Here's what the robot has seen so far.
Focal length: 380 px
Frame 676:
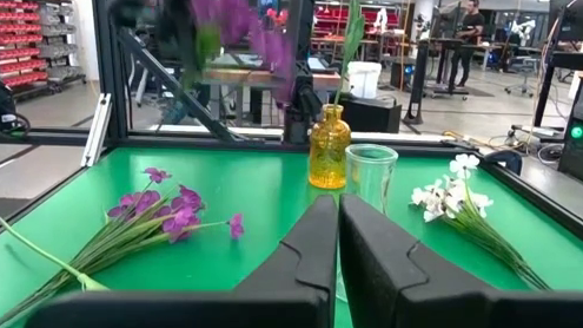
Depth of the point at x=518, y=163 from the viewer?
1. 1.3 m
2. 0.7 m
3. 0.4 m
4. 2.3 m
2
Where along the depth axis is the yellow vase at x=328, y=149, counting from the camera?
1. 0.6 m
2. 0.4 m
1
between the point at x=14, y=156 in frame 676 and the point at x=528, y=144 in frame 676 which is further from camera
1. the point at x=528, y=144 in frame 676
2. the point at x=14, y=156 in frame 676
1
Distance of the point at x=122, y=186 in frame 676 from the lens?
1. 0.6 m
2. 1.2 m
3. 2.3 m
1
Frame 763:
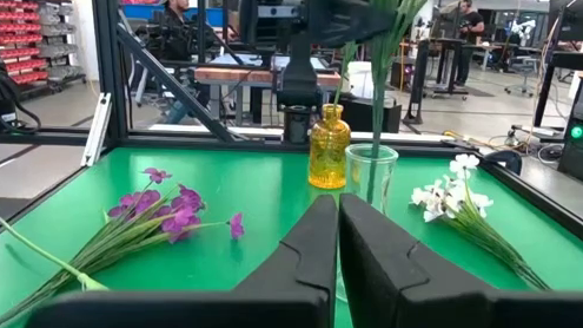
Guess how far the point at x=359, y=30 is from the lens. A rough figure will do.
0.3 m
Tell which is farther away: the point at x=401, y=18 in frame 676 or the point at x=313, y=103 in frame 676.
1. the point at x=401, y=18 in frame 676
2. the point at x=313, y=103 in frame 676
1
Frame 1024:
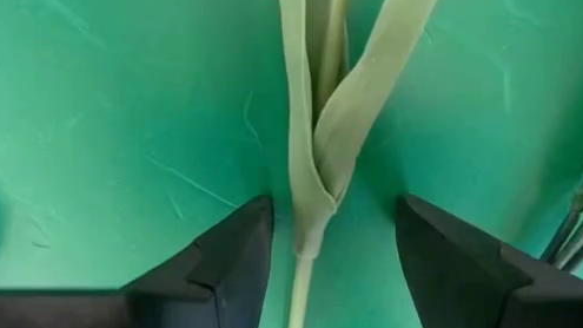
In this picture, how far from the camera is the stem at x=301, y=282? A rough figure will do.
0.1 m
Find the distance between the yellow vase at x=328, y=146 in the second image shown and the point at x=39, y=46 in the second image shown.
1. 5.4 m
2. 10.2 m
1
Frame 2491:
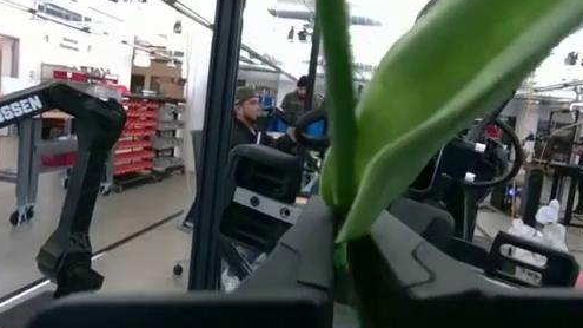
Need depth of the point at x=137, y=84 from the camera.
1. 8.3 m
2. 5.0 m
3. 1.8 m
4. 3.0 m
2
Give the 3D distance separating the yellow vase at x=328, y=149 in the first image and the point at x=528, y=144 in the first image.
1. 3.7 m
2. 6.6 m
1
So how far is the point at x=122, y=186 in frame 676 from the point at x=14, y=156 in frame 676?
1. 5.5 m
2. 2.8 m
2
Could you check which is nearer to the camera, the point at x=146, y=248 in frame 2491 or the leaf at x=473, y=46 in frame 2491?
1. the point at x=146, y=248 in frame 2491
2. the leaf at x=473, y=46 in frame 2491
2
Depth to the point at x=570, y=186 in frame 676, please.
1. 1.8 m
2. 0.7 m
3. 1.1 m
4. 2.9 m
4
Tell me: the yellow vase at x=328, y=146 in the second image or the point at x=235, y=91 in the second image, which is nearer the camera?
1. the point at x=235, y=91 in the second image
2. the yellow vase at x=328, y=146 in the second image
2
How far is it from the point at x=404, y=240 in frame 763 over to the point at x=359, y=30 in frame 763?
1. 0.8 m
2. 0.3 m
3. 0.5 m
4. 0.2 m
2
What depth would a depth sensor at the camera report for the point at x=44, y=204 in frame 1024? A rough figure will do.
0.1 m
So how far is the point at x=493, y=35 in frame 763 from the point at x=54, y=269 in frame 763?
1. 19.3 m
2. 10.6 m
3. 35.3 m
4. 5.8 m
4
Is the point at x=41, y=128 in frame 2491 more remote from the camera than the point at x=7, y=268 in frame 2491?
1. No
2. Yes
2
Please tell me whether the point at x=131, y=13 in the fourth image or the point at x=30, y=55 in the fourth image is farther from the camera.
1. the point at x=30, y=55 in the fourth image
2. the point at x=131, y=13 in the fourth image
2
